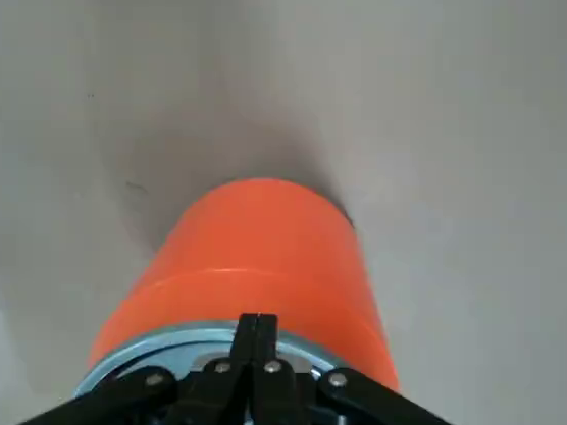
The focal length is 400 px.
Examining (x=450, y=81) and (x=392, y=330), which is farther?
(x=392, y=330)

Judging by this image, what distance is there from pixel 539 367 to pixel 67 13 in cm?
54.6

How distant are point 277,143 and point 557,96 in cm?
22.9

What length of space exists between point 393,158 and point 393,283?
12.2 centimetres

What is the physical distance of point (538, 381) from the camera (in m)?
0.413

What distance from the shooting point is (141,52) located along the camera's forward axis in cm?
31.3

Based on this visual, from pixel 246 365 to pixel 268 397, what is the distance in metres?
0.026

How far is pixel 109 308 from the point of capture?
39.7 centimetres

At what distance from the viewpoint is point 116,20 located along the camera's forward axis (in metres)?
0.305

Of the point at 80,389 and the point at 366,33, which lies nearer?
the point at 80,389

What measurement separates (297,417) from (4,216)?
0.389 metres

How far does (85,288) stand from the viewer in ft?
1.279

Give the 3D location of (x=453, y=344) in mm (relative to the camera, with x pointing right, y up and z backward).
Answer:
(171, -134, -400)

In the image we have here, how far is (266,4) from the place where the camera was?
298mm

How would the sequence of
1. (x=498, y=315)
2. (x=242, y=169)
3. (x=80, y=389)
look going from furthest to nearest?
(x=498, y=315) → (x=242, y=169) → (x=80, y=389)

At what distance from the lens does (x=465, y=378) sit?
16.27 inches

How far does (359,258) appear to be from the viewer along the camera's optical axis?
0.986 feet

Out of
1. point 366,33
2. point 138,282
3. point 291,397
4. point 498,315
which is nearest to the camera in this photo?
point 291,397

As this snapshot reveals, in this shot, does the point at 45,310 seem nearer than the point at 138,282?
No

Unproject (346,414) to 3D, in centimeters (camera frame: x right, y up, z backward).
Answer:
(1.6, -5.0, -9.9)

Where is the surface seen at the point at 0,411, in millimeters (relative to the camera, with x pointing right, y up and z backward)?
(-321, -226, -447)

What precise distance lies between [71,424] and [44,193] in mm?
326

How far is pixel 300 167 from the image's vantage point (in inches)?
13.49
